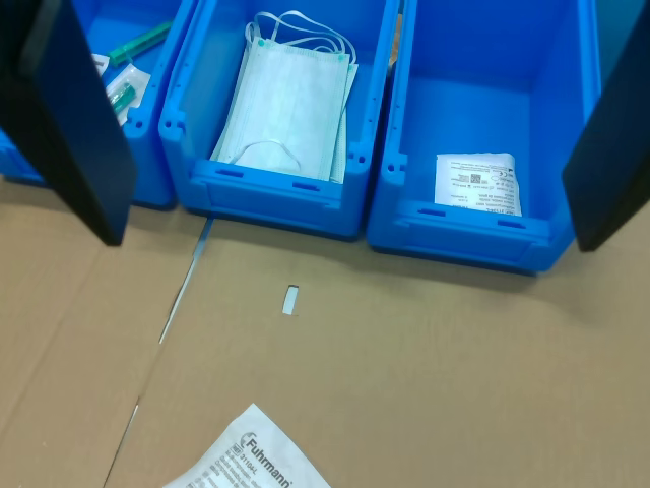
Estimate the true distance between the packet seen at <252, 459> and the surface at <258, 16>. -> 42.6 centimeters.
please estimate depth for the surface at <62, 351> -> 44.0 centimeters.
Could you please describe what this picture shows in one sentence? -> A gripper's two dark fingers frame a view of a brown cardboard surface with blue bins holding face masks, a white printed packet and green-and-clear items, while another printed packet lies at the bottom edge.
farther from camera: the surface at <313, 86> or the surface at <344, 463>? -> The surface at <313, 86>.
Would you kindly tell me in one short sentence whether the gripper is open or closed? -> The gripper is open.
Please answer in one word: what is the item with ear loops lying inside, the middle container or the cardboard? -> Container
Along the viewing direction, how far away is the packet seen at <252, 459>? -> 37.0 centimeters.
